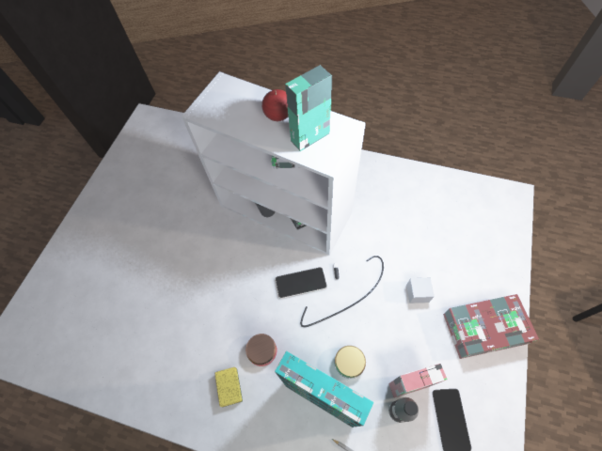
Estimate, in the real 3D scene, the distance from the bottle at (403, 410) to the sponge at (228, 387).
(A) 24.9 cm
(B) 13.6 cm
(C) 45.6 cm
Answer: (C) 45.6 cm
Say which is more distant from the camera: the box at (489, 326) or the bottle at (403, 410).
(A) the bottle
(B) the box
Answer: (B) the box
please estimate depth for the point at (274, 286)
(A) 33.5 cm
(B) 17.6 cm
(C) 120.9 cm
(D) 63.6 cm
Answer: (C) 120.9 cm
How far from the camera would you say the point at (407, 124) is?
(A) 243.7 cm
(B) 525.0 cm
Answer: (A) 243.7 cm
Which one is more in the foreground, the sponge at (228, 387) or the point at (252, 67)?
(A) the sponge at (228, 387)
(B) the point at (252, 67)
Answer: (A) the sponge at (228, 387)
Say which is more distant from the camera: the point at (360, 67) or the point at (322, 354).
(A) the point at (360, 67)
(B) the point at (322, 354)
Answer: (A) the point at (360, 67)
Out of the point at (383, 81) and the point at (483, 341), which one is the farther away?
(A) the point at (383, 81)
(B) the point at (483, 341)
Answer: (A) the point at (383, 81)
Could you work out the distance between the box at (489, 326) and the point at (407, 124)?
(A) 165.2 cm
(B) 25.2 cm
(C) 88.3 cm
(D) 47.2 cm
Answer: (A) 165.2 cm
